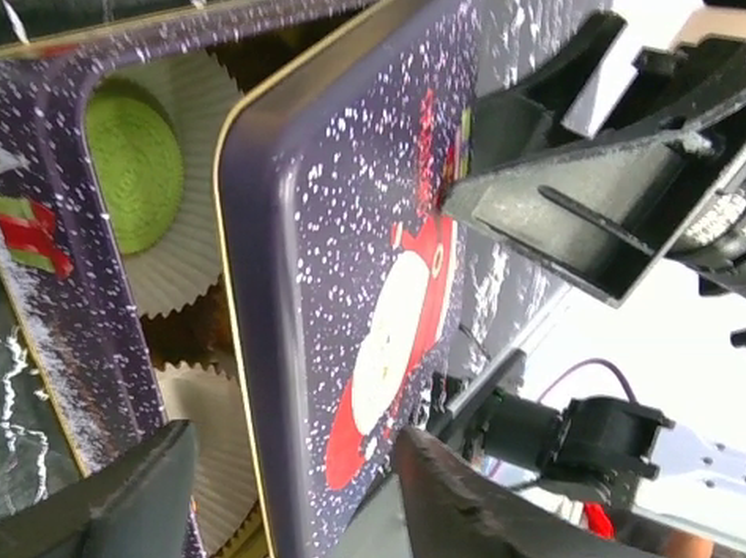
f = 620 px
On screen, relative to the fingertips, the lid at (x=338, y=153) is higher.
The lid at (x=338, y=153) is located 0.067 meters from the end effector's fingertips.
